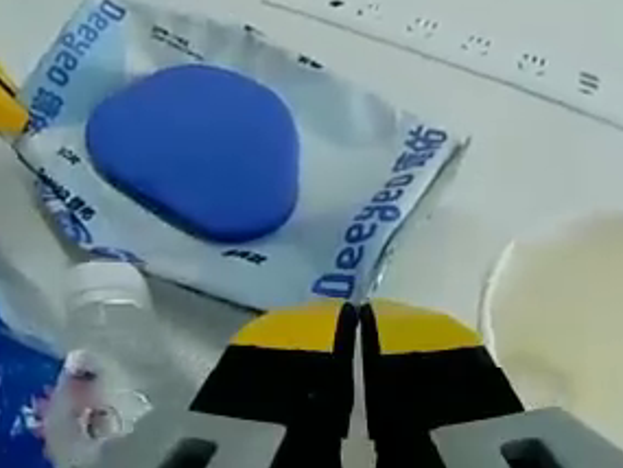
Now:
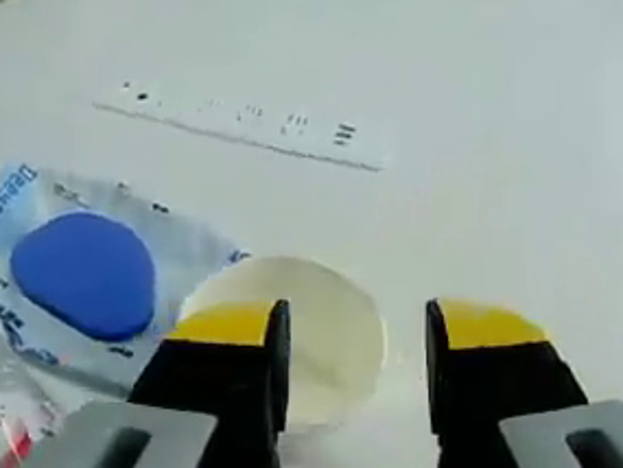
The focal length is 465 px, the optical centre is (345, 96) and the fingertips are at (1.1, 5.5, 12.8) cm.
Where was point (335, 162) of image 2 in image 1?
[582, 113]
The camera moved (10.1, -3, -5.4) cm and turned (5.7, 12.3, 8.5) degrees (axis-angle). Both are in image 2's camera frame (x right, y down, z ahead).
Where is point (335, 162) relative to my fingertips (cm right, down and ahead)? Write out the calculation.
In image 1: (582, 113)
Lens distortion: too large to triangulate
Depth ~ 35.3 cm
Right of the camera = (x - centre x) * depth / focal length = (335 - 345) * 35.3 / 465 = -0.8 cm
Down from the camera = (y - centre y) * depth / focal length = (162 - 96) * 35.3 / 465 = 5.0 cm
Offset = (right, down, depth) - fingertips = (-0.8, 5.0, 35.3) - (1.1, 5.5, 12.8) = (-1.9, -0.5, 22.5) cm
Is that point where the fingertips would close? no
